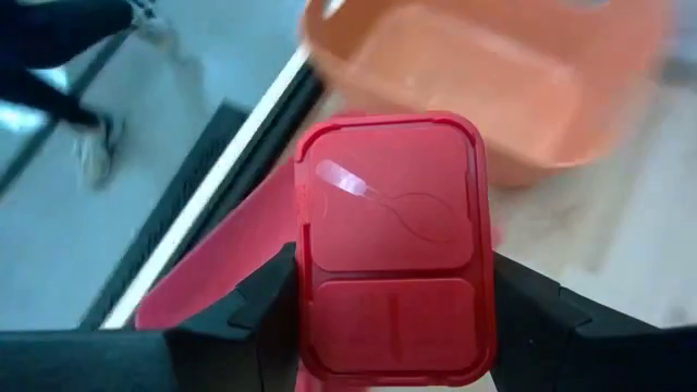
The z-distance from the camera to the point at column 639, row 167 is 26.2 centimeters.
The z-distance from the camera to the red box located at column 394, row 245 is 8.8 centimeters.
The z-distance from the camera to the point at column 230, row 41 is 124.7 centimeters.
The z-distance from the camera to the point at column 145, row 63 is 124.5 centimeters.
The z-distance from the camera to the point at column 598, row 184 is 26.2 centimeters.
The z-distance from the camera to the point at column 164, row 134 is 115.3 centimeters.
